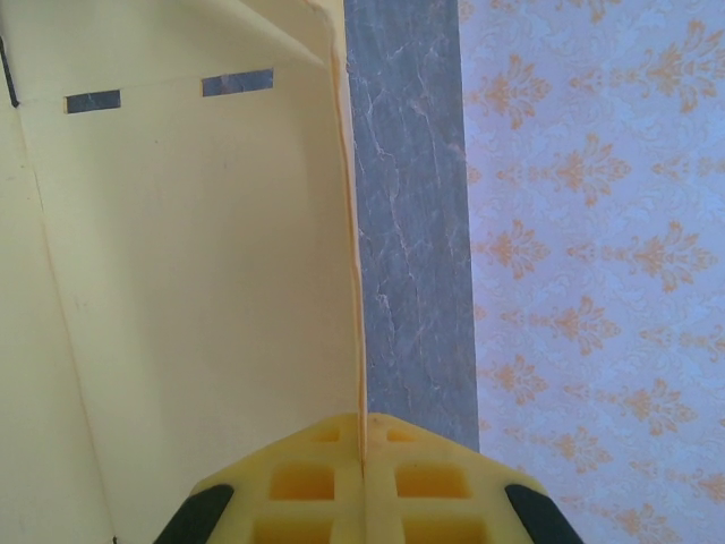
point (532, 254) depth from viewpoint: 16.4 in.
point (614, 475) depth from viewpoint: 17.5 in.
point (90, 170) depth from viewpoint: 5.4 in.
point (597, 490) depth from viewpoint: 18.1 in.
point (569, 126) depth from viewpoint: 14.4 in.
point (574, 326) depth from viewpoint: 16.5 in.
